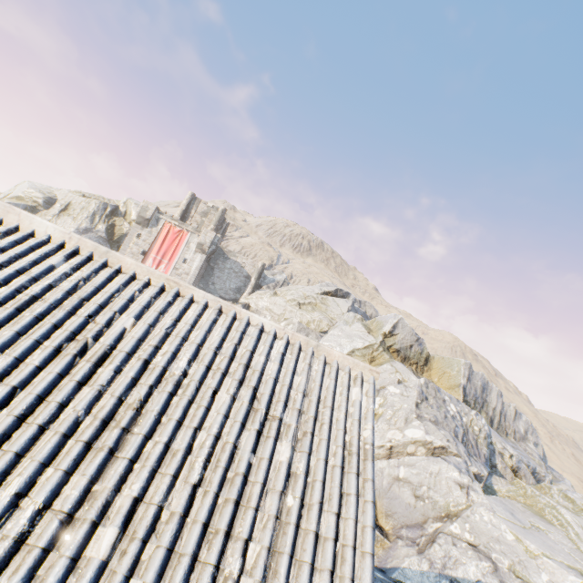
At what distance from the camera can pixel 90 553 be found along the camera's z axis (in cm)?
200

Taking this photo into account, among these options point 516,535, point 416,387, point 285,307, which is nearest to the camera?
point 516,535

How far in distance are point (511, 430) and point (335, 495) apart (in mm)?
30738

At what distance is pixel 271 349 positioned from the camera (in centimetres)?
362

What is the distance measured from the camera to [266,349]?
3.56 m

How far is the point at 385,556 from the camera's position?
877 cm

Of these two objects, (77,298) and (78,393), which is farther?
(77,298)

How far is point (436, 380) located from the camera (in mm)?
24859

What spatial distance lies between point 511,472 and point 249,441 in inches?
893

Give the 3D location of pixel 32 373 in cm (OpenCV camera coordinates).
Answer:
(-226, 72, 254)

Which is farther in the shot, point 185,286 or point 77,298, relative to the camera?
point 185,286

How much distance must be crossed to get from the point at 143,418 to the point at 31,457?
77 cm

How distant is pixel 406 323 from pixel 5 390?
26.8 meters

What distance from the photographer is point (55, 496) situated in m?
2.11

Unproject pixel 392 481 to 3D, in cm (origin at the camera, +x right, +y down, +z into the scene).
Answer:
(394, 743, 1140)

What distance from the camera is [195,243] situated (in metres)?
34.8

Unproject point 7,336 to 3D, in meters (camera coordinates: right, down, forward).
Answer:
(-2.58, 0.41, 2.65)

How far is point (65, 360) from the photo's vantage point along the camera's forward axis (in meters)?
2.69

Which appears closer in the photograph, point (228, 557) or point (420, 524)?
point (228, 557)

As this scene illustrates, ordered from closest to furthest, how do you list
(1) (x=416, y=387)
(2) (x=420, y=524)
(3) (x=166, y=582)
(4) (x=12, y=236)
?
(3) (x=166, y=582)
(4) (x=12, y=236)
(2) (x=420, y=524)
(1) (x=416, y=387)

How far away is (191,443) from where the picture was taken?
2.62 m

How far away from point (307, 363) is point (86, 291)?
266cm

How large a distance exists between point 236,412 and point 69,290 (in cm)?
224
